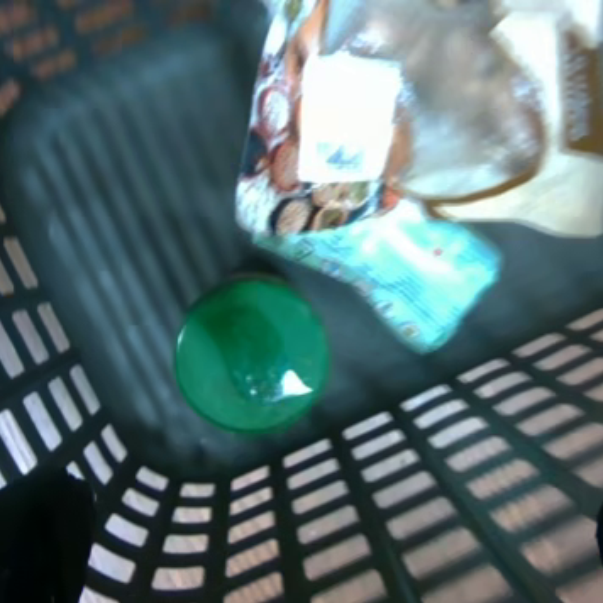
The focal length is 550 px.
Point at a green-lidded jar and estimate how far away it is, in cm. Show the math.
Position in the image: (254, 363)
Edges: (252, 278), (252, 432)
Span in pixels = 432 - 278 = 154 px
True span: about 6.5 cm
Distance = focal length * true span / span in pixels = 550 * 6.5 / 154 = 23.2 cm
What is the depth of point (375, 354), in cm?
32.4
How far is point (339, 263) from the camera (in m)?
0.284
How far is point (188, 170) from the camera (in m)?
0.300
